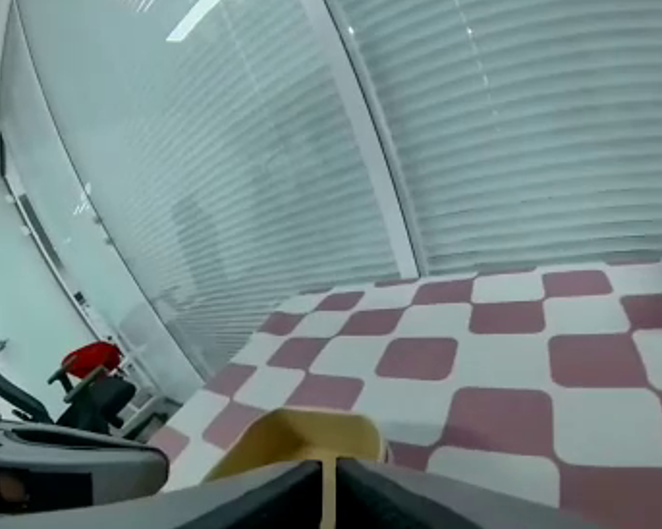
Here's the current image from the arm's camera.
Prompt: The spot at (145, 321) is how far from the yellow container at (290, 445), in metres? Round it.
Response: around 1.32 m

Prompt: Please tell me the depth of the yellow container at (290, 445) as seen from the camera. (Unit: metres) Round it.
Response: around 0.19 m

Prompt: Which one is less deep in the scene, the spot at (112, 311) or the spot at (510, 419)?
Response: the spot at (510, 419)

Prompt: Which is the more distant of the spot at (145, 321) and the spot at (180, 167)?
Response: the spot at (145, 321)

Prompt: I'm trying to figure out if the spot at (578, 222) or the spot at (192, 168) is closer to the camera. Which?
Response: the spot at (578, 222)

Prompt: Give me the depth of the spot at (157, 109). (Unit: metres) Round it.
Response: around 0.60 m

